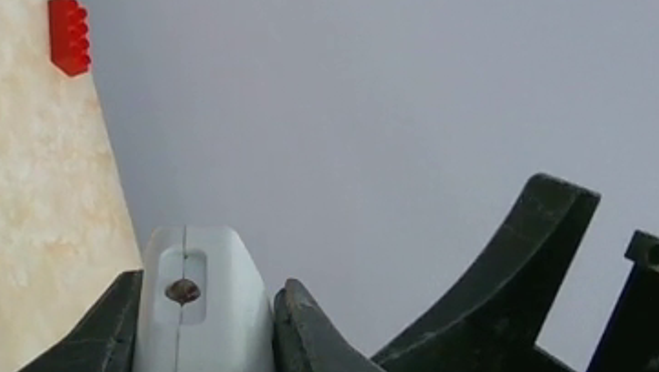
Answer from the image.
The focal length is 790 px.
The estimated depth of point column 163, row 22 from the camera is 76.5 cm.
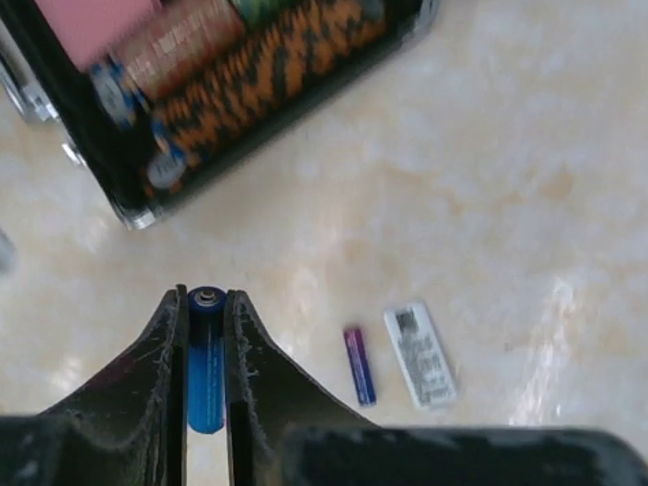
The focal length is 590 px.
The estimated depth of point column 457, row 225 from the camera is 34.3 cm.
